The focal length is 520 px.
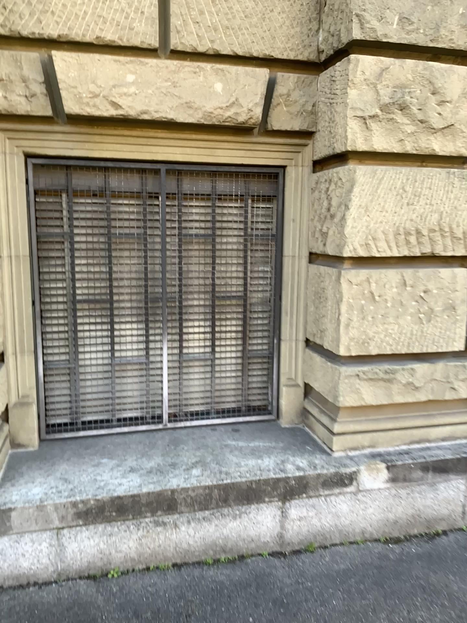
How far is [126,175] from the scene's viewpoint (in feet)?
9.37

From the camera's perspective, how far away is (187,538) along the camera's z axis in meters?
2.49

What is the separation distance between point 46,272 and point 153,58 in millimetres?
1247

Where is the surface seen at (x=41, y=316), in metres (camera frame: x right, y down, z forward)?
(-1.05, 0.06, 2.85)

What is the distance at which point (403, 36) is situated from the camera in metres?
2.59

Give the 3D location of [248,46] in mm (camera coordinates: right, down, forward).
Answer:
(82, -1356, 2725)

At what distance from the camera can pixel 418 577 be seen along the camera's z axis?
2.45 meters

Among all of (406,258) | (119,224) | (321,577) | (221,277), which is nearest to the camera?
(321,577)

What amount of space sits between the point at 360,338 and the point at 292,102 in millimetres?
1316

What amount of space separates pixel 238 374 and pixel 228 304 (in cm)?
45

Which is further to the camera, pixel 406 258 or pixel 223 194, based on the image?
pixel 223 194

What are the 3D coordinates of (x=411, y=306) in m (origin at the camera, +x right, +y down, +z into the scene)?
(0.94, 0.01, 2.72)

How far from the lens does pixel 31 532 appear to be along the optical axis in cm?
231

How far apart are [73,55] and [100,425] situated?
6.54 ft

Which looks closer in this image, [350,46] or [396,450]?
[350,46]

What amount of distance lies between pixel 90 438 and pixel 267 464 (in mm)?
1029

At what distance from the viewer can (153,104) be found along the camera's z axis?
2564 mm

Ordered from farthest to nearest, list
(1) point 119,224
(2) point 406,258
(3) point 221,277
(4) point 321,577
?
(3) point 221,277, (1) point 119,224, (2) point 406,258, (4) point 321,577

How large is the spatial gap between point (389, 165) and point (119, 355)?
5.95 feet

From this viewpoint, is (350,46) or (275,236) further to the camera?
(275,236)

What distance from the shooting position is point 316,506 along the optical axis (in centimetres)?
265

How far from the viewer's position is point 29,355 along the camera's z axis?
2764 mm

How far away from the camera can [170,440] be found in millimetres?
2904
